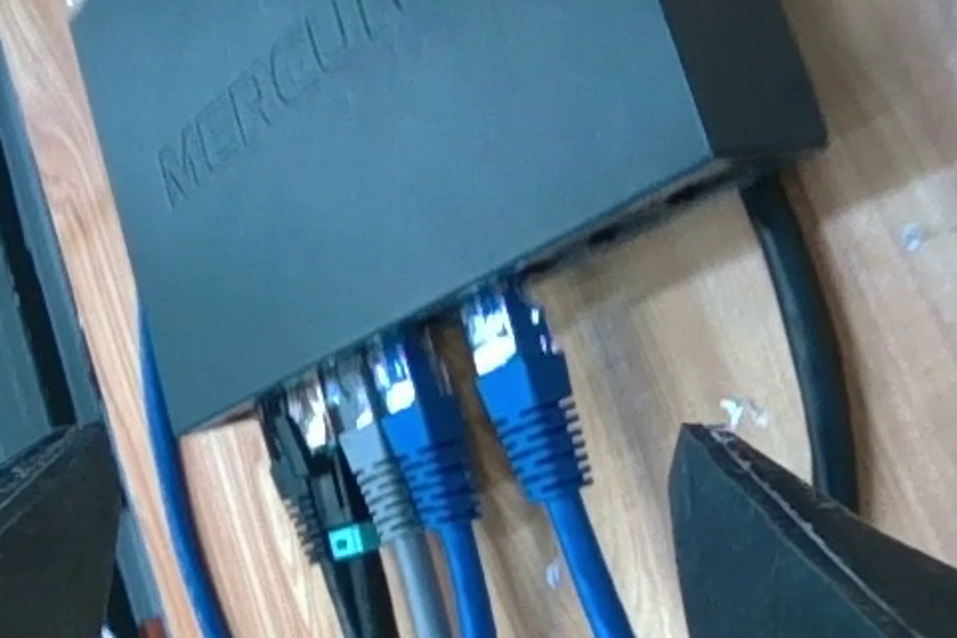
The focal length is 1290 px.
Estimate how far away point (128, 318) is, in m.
0.358
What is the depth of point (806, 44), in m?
0.179
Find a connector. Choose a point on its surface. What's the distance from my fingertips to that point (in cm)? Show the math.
Where the fingertips would meet: at (387, 459), depth ≈ 14.9 cm
Connector: at (421, 411), depth ≈ 22.0 cm
Forward = object depth − fingertip depth = 22.0 − 14.9 = 7.1 cm
Right of the fingertips ≈ 0.6 cm
Down from the fingertips ≈ 0.0 cm
Distance = √(forward² + right² + down²) = √(7.1² + 0.6² + 0.0²) = 7.1 cm
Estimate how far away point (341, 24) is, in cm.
21.3
